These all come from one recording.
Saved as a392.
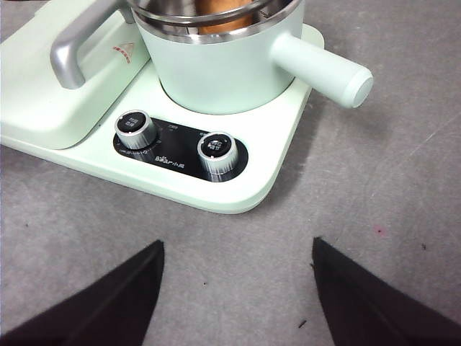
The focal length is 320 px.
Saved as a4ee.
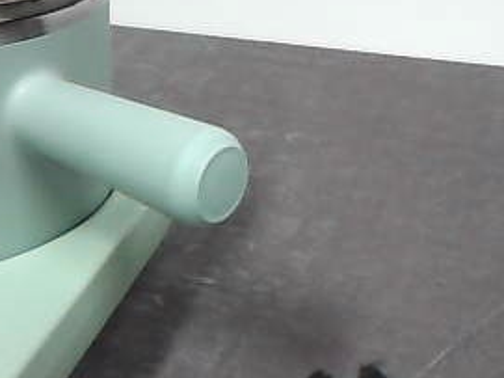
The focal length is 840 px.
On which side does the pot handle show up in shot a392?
Right.
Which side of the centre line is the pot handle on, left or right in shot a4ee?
Left.
